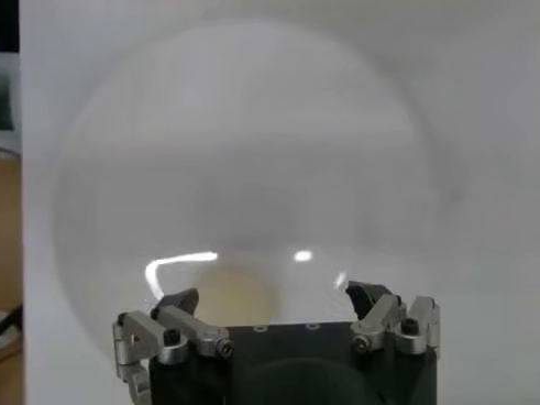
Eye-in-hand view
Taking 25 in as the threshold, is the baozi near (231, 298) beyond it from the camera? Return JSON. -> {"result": false}
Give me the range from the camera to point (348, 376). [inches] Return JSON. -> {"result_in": 5.2}
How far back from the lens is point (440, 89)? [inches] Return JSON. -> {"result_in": 13.2}
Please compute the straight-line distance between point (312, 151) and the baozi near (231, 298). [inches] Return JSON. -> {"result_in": 5.8}
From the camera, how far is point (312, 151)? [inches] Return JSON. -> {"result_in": 12.5}
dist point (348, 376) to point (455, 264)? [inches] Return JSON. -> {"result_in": 9.9}
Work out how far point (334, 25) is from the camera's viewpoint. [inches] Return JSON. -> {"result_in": 12.7}
